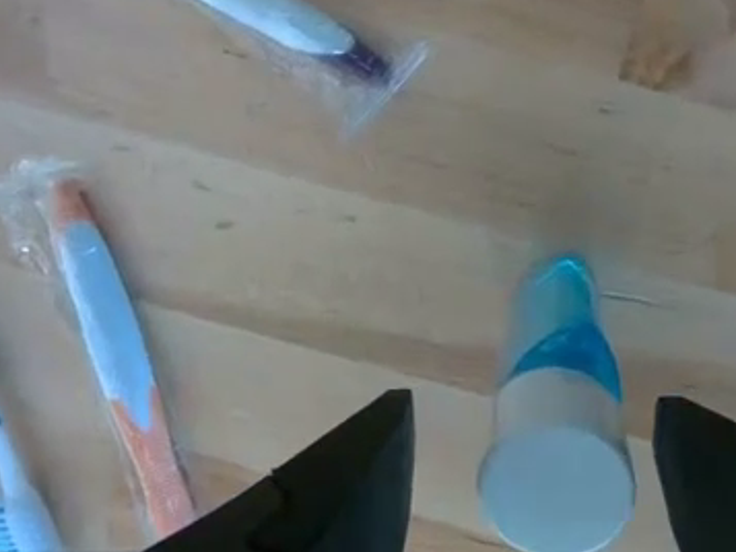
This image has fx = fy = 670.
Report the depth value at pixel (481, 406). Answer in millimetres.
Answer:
approximately 198 millimeters
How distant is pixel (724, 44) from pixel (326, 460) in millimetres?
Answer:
approximately 150 millimeters
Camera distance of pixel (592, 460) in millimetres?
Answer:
approximately 94 millimeters
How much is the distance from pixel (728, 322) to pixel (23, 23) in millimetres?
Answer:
approximately 213 millimeters
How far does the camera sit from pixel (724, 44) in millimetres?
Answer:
approximately 161 millimeters
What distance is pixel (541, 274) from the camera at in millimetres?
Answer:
approximately 176 millimeters
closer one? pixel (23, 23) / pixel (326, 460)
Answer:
pixel (326, 460)
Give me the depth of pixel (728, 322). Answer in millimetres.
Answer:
approximately 176 millimeters
